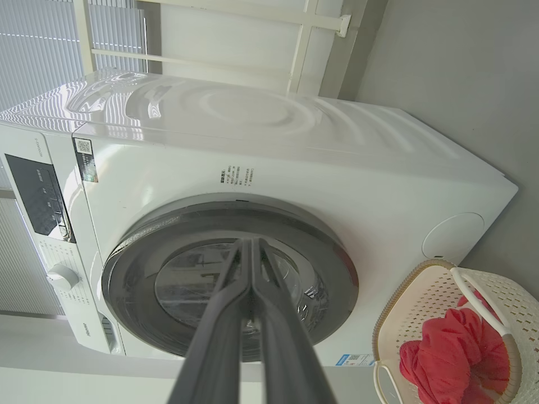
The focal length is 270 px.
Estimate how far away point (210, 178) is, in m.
0.40
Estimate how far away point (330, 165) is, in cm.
40.1
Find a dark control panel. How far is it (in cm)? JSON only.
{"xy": [37, 194], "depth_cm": 42.7}
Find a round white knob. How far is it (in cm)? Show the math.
Location: (63, 277)
Opposite edges: (52, 267), (72, 287)
Span in pixels = sqrt((72 - 52)^2 + (287 - 267)^2) = 28 px
Real span ≈ 5.3 cm
Depth = focal length * real span / span in pixels = 270 * 5.3 / 28 = 51.1 cm
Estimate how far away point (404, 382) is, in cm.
54.4
